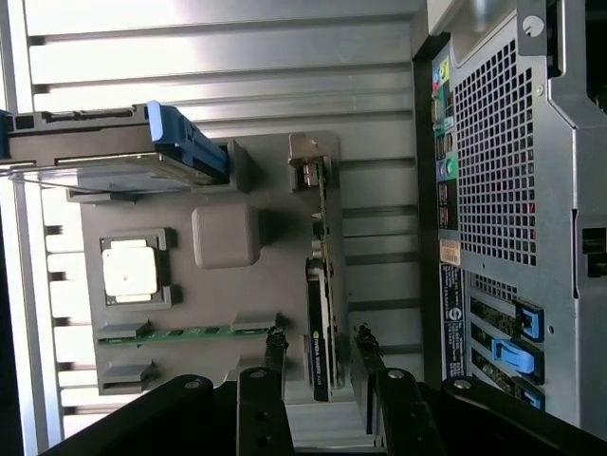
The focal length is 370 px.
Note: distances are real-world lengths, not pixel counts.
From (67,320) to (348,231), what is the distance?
257 mm

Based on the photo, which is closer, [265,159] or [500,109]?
[500,109]

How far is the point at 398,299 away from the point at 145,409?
261 mm

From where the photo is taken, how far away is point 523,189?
0.181 meters

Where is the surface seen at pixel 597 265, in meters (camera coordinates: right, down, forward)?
(0.117, 0.013, 0.147)

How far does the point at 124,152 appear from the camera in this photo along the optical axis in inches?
6.28

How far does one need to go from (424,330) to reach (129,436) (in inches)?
10.67

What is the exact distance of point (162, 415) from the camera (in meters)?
0.084

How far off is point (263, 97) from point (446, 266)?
0.672 ft

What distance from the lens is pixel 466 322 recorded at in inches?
11.86

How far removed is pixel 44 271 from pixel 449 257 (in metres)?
0.338

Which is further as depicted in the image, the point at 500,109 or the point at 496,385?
the point at 496,385

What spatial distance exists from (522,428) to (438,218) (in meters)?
0.231

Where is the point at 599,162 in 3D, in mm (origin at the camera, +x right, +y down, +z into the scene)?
(117, -27, 145)

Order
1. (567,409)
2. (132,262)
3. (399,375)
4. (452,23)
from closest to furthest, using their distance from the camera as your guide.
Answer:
(399,375) → (567,409) → (452,23) → (132,262)

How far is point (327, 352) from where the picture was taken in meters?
0.241

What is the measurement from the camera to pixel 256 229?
7.13 inches

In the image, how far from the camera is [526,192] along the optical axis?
0.598ft

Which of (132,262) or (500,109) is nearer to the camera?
(500,109)

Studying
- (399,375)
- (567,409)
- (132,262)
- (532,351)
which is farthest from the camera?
(132,262)

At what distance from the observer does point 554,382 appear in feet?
0.539

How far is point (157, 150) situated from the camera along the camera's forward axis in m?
0.161

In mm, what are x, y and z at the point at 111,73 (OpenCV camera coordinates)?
(-162, -135, 314)
